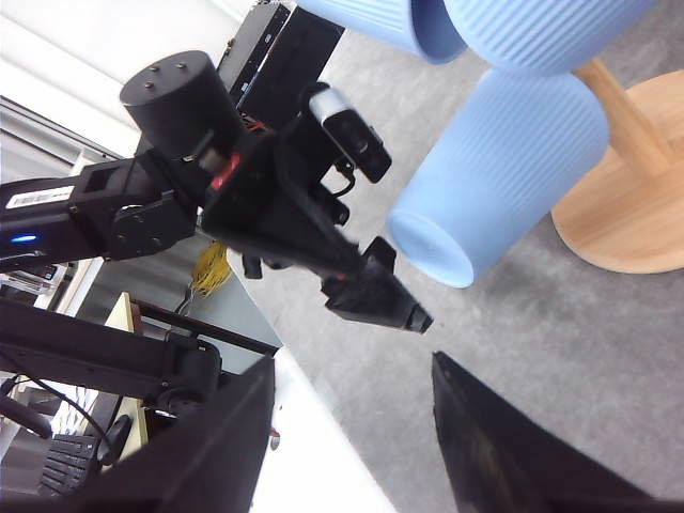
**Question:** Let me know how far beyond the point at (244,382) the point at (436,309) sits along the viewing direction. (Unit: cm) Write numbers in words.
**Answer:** Thirty-four centimetres.

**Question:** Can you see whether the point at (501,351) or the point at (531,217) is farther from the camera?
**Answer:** The point at (501,351).

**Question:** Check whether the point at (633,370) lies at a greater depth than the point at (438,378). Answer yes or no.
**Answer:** Yes.

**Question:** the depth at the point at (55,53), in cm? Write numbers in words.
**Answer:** Two hundred centimetres.

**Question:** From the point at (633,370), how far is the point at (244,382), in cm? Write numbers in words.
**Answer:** Twenty-eight centimetres.

